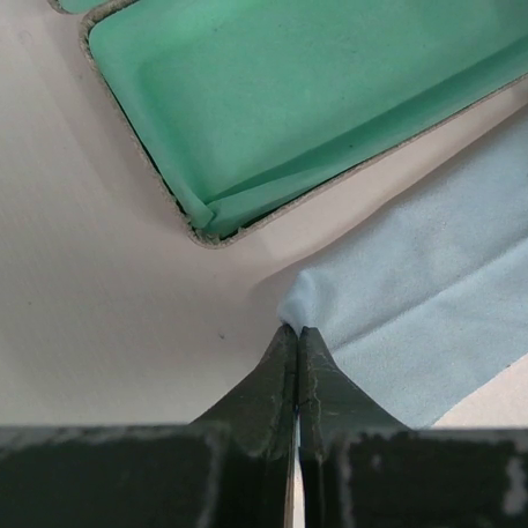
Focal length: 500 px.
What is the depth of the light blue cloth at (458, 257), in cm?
17.3
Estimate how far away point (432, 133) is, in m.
0.159
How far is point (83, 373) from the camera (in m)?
0.143
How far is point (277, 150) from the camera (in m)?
0.147
